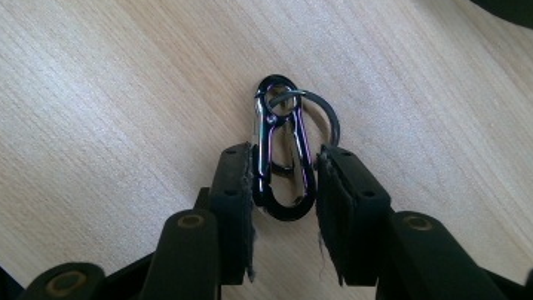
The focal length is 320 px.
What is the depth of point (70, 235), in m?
0.113
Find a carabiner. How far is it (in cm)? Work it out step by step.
Pixel: (269, 119)
Endpoints: (253, 147), (308, 147)
Apparent size = 308 - 253 = 55 px
True size ≈ 1.6 cm
Depth = focal length · true size / apparent size = 320 · 1.6 / 55 = 9.3 cm
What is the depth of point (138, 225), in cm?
11.4
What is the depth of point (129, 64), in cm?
11.0
